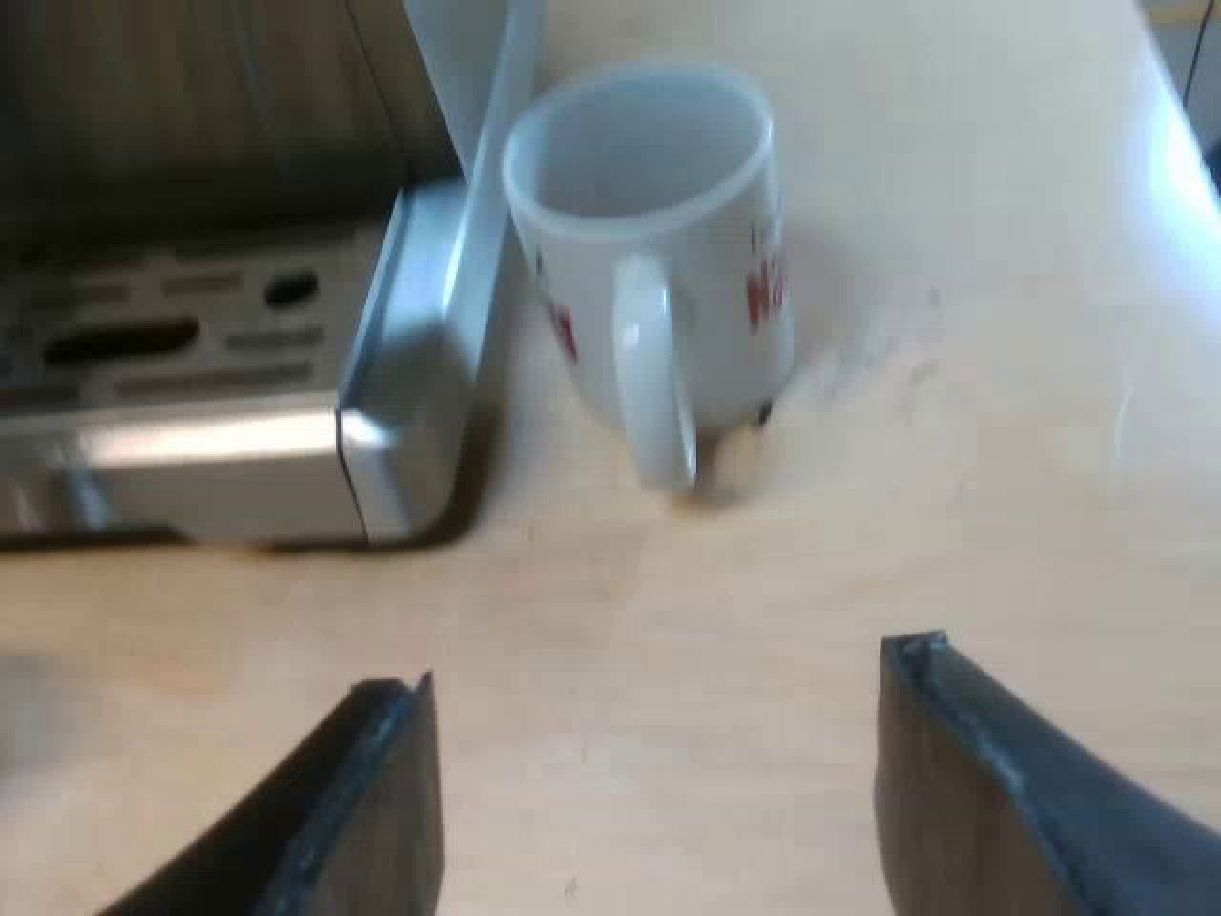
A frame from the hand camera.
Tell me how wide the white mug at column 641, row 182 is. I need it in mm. Around 76 millimetres across.
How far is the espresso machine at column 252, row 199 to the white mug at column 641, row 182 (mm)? I get 145 millimetres.
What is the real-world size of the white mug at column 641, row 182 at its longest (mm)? Approximately 138 millimetres.
